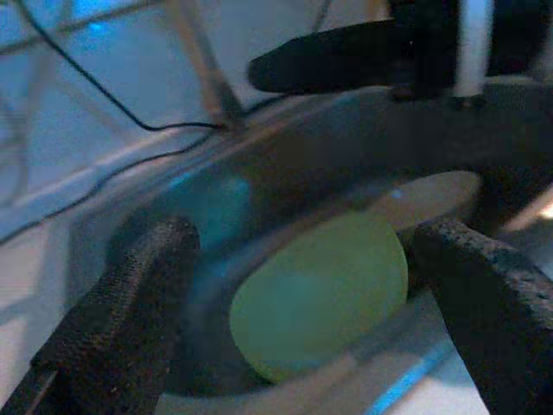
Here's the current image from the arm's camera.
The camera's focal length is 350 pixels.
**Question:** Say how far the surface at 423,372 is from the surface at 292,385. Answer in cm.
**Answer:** 6.1 cm.

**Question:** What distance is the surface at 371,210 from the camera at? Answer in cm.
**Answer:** 55.5 cm.

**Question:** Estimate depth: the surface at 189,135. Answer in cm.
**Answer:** 54.3 cm.

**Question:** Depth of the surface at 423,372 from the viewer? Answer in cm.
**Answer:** 15.1 cm.

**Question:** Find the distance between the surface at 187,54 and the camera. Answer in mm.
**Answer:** 516 mm.

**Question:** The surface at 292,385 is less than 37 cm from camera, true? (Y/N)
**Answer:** Y.

